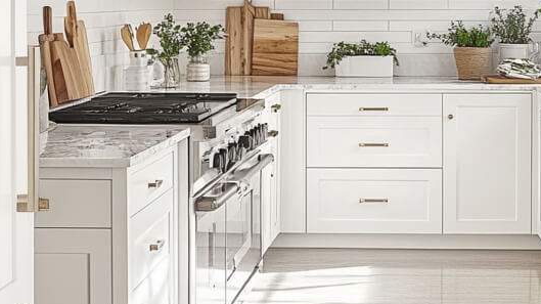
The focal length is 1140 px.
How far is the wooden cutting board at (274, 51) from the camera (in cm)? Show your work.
Edge pixels: (274, 18), (274, 76)
Physical size ≈ 32.3 cm
Apparent size = 76 - 18 = 58 px
Depth = focal length × physical size / apparent size = 1140 × 32.3 / 58 = 634.9 cm
